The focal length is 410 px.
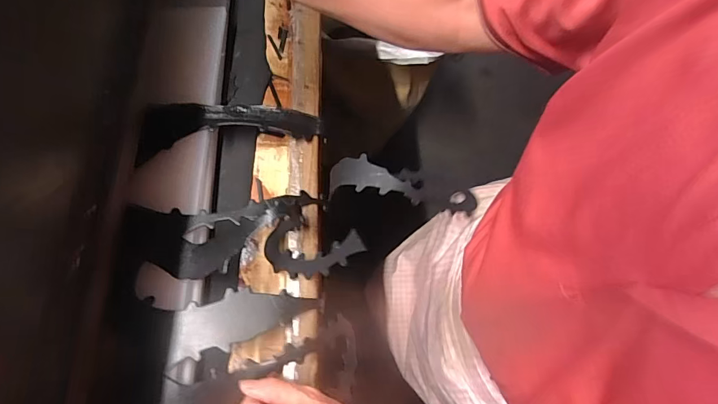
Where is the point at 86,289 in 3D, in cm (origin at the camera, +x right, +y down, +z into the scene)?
(-28.3, 9.1, 42.6)

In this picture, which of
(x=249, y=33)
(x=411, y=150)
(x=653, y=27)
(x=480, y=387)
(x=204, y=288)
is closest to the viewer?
(x=653, y=27)

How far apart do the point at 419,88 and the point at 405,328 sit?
86.7cm

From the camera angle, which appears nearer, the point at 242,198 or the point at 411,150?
the point at 242,198

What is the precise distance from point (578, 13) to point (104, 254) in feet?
1.594

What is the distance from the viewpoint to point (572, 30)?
306 millimetres

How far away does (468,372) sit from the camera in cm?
44.7

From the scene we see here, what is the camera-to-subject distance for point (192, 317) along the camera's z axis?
0.387 m

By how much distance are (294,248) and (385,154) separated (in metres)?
1.033

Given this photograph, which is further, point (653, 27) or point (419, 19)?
point (419, 19)

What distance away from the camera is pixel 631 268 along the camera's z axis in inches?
8.76

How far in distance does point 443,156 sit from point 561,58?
3.804ft

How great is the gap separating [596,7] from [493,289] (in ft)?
0.728

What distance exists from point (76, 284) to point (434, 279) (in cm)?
39.6

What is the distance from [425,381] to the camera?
1.933ft

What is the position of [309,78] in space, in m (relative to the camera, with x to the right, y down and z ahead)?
(-0.064, -0.159, 0.526)

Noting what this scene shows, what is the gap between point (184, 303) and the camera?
1.287 ft

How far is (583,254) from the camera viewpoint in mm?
258

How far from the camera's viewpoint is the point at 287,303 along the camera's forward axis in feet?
1.327

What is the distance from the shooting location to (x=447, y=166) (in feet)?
4.946

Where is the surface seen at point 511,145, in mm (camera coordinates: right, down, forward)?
(554, -206, 1496)

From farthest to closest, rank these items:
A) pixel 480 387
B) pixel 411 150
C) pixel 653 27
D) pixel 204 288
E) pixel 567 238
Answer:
pixel 411 150, pixel 480 387, pixel 204 288, pixel 567 238, pixel 653 27

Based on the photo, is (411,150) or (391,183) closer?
(391,183)
